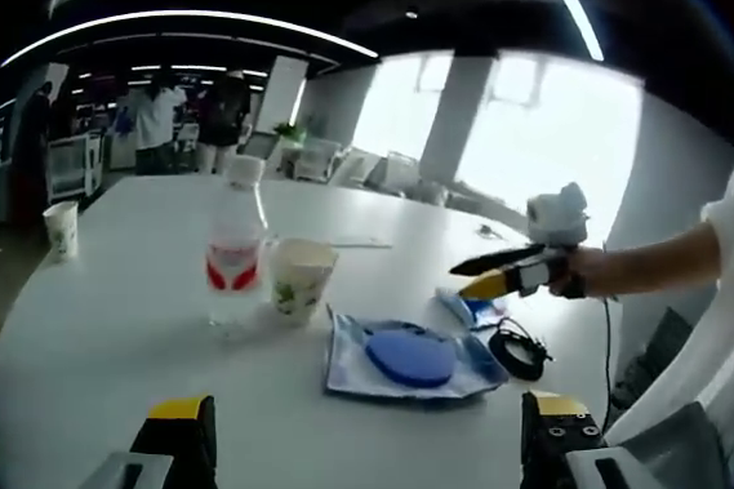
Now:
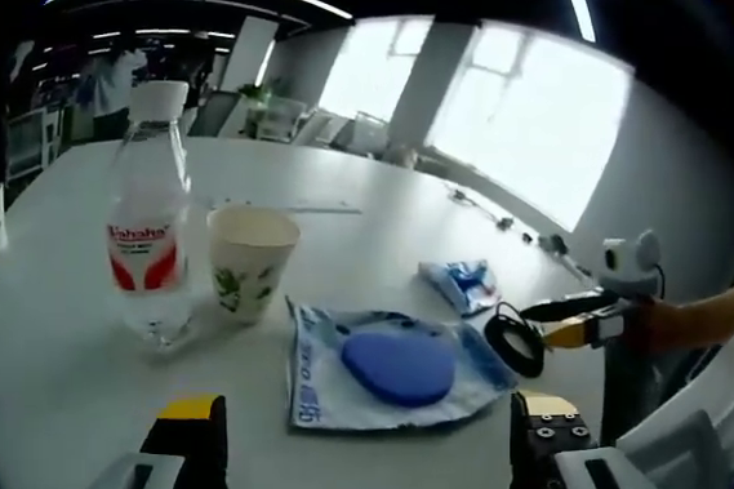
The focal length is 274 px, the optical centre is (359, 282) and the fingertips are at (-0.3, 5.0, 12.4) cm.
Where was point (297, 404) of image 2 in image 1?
[331, 376]
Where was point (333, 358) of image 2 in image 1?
[359, 349]
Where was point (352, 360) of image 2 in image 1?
[373, 352]
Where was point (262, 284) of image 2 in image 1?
[309, 295]
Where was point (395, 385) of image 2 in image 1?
[404, 370]
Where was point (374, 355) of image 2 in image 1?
[390, 350]
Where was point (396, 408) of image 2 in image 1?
[405, 386]
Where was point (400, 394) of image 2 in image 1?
[407, 377]
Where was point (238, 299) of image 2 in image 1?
[292, 305]
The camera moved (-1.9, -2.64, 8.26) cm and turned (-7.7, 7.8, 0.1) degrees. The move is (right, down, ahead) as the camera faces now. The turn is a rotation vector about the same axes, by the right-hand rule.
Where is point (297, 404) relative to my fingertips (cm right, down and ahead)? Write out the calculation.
Same point in image 1: (331, 376)
Lens distortion: too large to triangulate
Depth ≈ 16.2 cm
Right of the camera ≈ -4.1 cm
Down from the camera ≈ 7.9 cm
Offset = (right, down, depth) - fingertips = (-4.1, 7.9, 16.2) - (-0.3, 5.0, 12.4) = (-3.8, 2.9, 3.8) cm
If I closed now, would that point be between the fingertips? no
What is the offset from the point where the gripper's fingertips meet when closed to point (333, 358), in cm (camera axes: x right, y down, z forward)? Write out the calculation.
Same point in image 1: (359, 349)
Lens distortion: small
Without the rotation = (359, 349) rotated by (7.7, -7.8, -0.1) degrees = (322, 311)
Shift in y = 311 - 358 = -47 px
Pixels from centre = 311 - 282 = 29 px
Depth = (focal length × move down - pixels from centre × move ahead) / shift = (274 × (-2.64) - 29 × 8.26) / (-47) = (-723.36 - 239.54) / (-47) = -962.9 / (-47) = 20.5 cm
Right of the camera = (x - centre x) × depth / focal length = (333 - 359) × 20.5 / 274 = -1.9 cm
Down from the camera = (y - centre y) × depth / focal length = (358 - 282) × 20.5 / 274 = 5.7 cm
Offset = (right, down, depth) - fingertips = (-1.9, 5.7, 20.5) - (-0.3, 5.0, 12.4) = (-1.6, 0.7, 8.1) cm
If I closed now, would that point be between the fingertips? no
